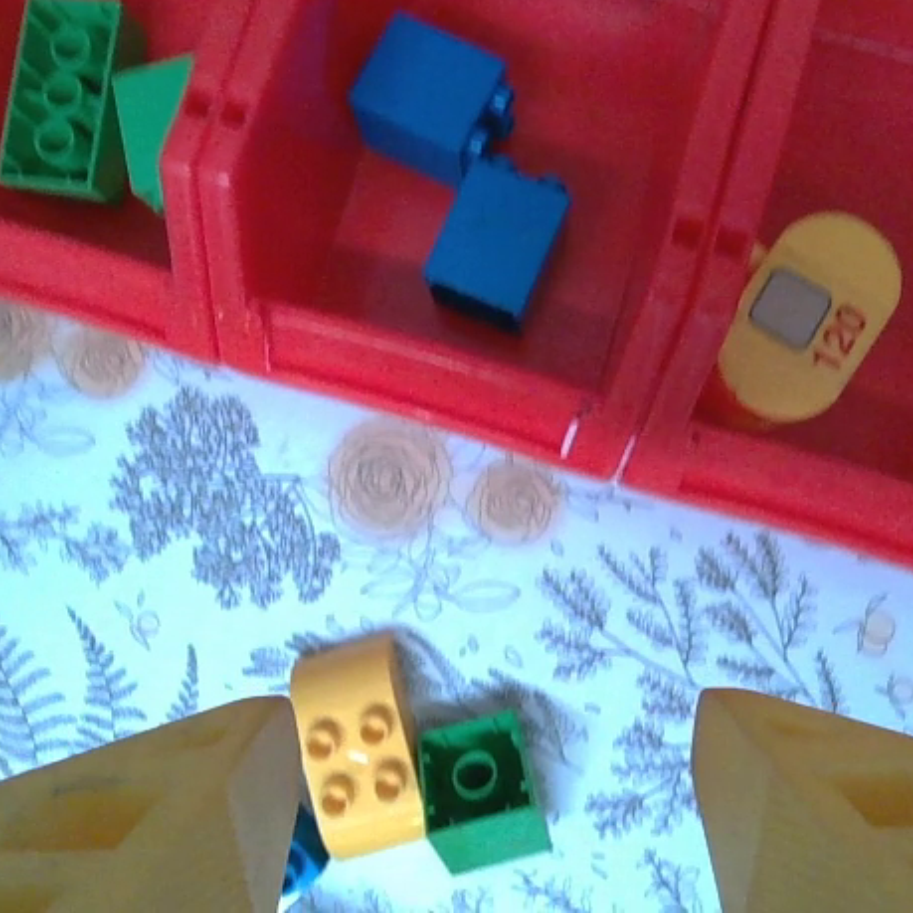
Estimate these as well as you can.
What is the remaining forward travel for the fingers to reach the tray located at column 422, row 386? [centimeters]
Roughly 13.4 cm
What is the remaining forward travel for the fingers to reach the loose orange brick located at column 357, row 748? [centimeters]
Roughly 9.6 cm
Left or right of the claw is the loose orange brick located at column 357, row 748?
Left
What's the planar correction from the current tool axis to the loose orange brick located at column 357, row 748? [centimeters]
Left 3.8 cm; down 10.6 cm
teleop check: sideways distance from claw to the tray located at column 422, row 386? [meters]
Left 0.018 m
